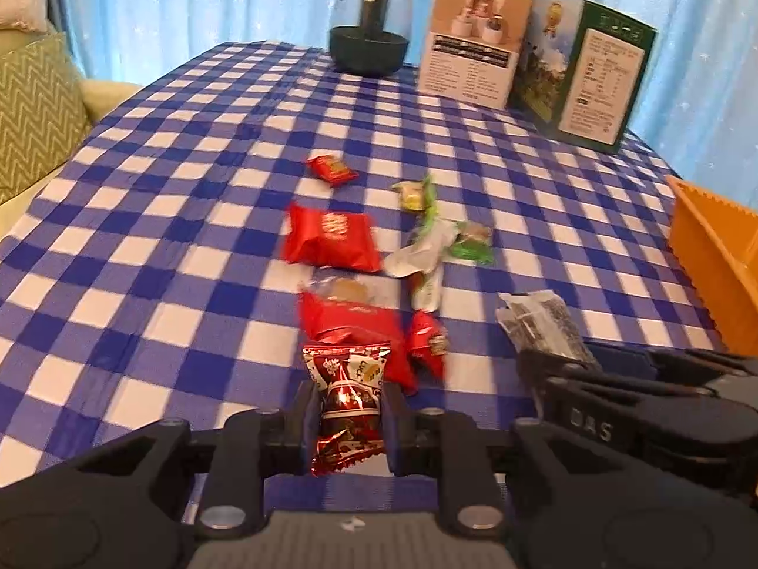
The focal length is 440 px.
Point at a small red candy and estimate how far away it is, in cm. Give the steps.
Pixel: (427, 341)
Edges: (407, 341), (447, 347)
Size in pixels = sqrt((447 - 407)^2 + (347 - 341)^2) = 40 px
Physical size ≈ 2.2 cm
Distance from the camera = focal length * physical size / size in pixels = 440 * 2.2 / 40 = 24.2 cm
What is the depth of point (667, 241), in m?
0.388
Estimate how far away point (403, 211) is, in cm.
34.9
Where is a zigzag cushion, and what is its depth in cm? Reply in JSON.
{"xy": [19, 110], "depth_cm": 79.3}
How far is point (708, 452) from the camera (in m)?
0.088
